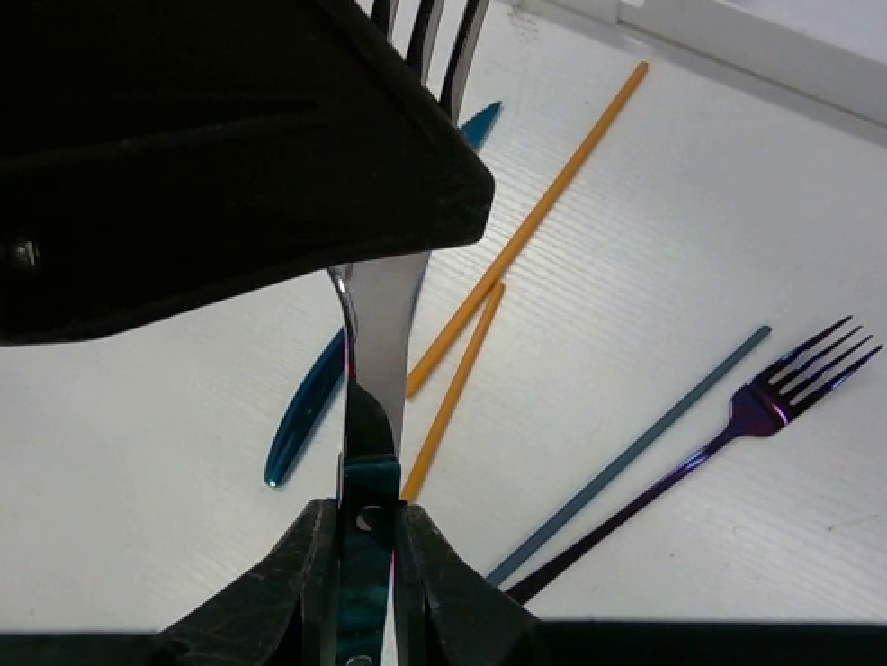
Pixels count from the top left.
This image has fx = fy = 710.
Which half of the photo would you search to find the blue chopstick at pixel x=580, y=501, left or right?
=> Right.
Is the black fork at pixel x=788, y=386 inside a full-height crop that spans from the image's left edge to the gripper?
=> No.
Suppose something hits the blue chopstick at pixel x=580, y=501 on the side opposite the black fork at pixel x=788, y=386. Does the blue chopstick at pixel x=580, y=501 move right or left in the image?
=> Right.
